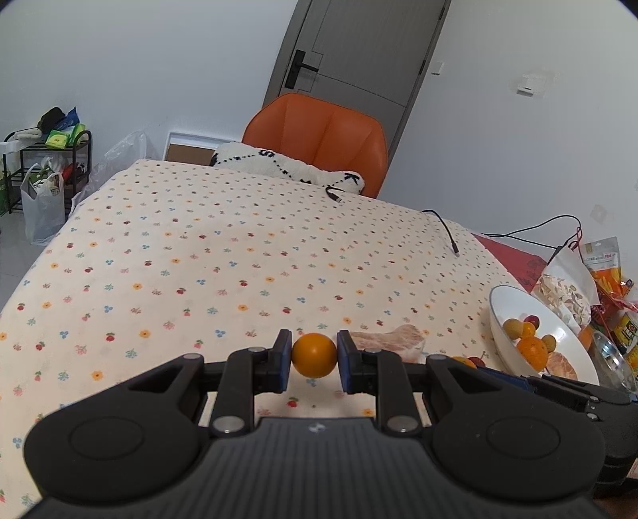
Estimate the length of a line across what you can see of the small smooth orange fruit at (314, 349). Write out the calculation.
Real size ≈ 2.2 cm
Opposite edges: (314, 332), (314, 378)
Size in pixels = 378 − 332 = 46 px
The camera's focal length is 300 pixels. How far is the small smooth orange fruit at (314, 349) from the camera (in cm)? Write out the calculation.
Depth = focal length × real size / size in pixels = 300 × 2.2 / 46 = 14.3 cm
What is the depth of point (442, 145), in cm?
139.8
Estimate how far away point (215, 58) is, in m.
1.247
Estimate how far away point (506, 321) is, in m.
0.306
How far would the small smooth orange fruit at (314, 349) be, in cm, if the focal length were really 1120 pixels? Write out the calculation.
Depth = focal length × real size / size in pixels = 1120 × 2.2 / 46 = 53.6 cm
